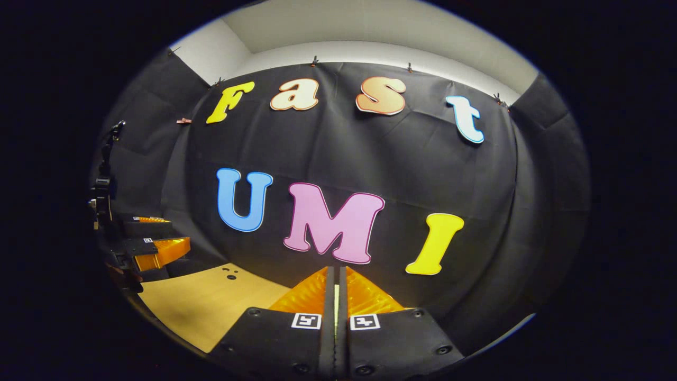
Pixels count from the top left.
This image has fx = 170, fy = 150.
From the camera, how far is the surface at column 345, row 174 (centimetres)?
57.5 centimetres
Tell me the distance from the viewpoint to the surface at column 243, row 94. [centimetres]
59.4 centimetres
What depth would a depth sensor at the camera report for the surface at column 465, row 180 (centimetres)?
50.0 centimetres
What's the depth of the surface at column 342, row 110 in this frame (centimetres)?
59.6 centimetres
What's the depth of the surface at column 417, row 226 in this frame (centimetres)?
53.1 centimetres
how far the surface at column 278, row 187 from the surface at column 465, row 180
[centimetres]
70.4 centimetres
